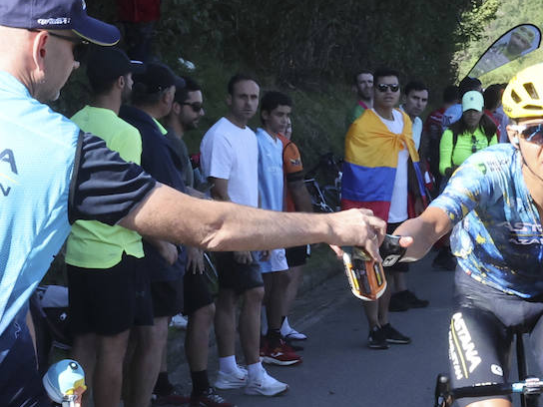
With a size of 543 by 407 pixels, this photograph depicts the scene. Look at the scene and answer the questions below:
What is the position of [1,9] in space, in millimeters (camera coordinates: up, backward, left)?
(443, -3168, 617)

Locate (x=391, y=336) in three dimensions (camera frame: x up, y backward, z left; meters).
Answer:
(-1.08, -11.08, -0.98)

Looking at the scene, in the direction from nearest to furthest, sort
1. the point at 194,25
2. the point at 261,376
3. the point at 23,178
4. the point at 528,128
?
the point at 23,178 → the point at 528,128 → the point at 261,376 → the point at 194,25

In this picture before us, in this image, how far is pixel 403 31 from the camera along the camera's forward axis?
98.9ft

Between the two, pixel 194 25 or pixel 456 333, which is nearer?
pixel 456 333

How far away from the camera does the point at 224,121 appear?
30.7 feet

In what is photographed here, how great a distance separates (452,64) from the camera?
42.6 metres

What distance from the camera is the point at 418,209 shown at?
1247 cm

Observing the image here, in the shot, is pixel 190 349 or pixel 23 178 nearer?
pixel 23 178

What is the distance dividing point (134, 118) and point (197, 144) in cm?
860

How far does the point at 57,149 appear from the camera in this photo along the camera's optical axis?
3094 millimetres

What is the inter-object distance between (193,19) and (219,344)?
33.6 feet

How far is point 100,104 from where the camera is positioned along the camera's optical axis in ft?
23.9

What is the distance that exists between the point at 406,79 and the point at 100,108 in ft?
84.8

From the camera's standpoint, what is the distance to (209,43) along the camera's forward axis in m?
20.4

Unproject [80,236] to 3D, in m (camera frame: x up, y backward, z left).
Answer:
(-0.18, -7.27, 1.01)

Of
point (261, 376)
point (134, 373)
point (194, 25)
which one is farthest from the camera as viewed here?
point (194, 25)

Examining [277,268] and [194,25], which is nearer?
[277,268]

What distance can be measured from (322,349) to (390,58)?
19603 mm

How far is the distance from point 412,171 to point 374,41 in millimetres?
16721

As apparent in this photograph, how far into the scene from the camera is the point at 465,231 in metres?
5.03

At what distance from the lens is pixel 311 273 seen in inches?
595

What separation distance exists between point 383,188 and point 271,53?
12.4 m
